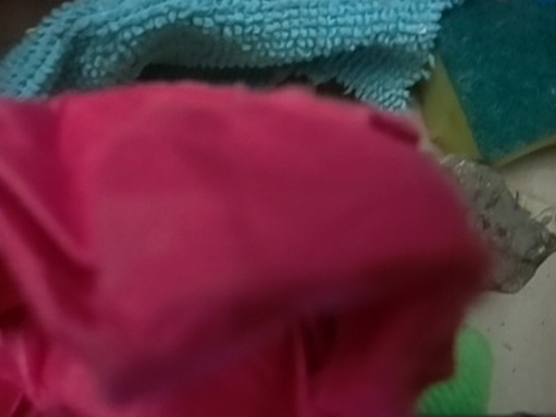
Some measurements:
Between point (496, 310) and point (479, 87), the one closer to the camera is point (479, 87).
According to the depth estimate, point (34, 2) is 15.2 centimeters from the camera.
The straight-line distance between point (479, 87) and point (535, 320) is 7.0 centimeters.
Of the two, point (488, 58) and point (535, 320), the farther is point (535, 320).
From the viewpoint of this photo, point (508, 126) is 12.5 centimeters away.
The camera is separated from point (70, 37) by 10.6 centimeters.
